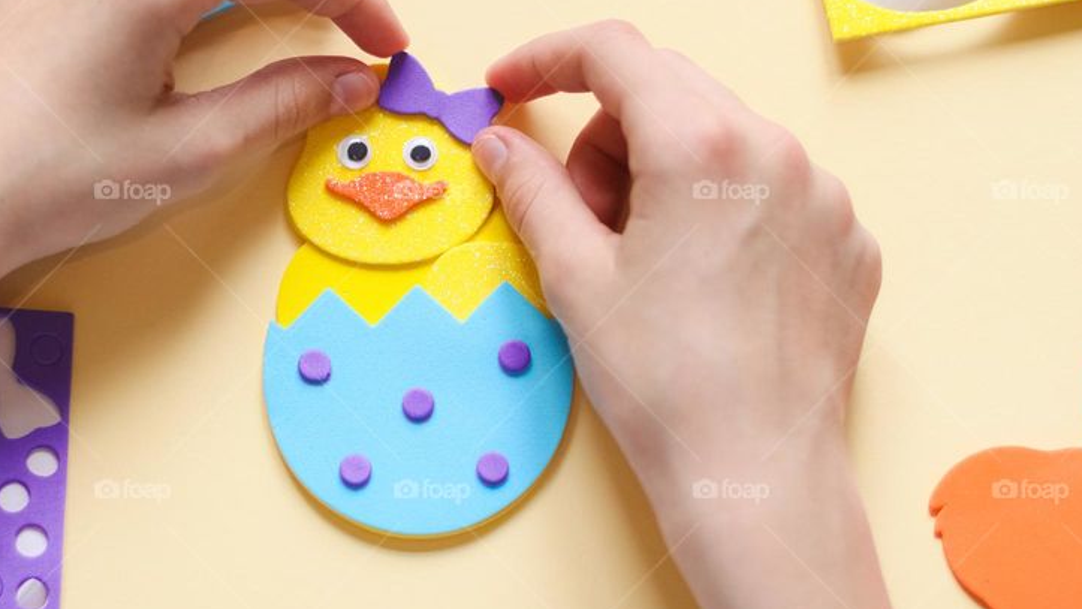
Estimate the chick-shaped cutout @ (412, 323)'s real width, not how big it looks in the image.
~7.7 cm.
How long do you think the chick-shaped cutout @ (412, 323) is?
~13.2 cm.
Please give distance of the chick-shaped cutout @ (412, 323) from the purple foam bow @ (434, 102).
~6.4 cm.
